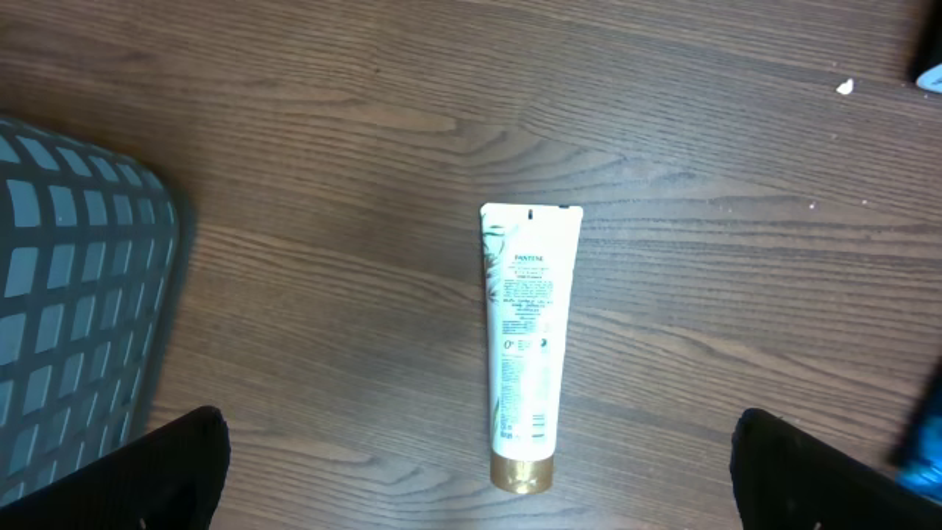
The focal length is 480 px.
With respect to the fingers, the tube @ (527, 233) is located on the right.
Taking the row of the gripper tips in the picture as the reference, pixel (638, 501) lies below it.
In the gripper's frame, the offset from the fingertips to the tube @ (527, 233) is 4.1 cm to the right, 6.5 cm down and 26.8 cm forward.
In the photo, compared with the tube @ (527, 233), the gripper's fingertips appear lower.
